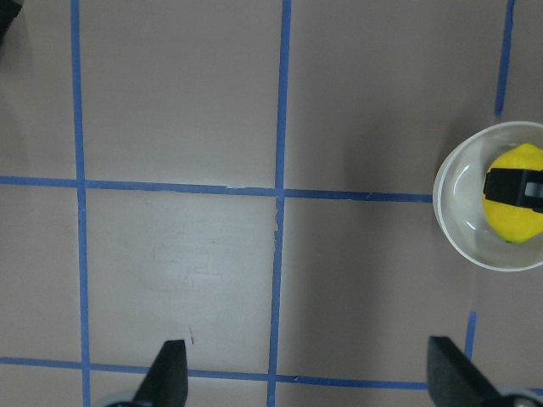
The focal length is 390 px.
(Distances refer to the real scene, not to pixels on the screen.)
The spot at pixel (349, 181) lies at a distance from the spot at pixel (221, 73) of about 19.4 centimetres.
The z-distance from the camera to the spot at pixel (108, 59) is 45.4 centimetres.
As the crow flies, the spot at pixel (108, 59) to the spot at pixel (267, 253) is 29.3 centimetres.
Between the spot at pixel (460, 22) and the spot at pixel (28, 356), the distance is 66.6 centimetres.
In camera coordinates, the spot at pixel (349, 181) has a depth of 46.4 centimetres.
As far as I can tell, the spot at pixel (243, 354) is 50.0 centimetres from the camera.
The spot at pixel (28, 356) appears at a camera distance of 51.1 centimetres.
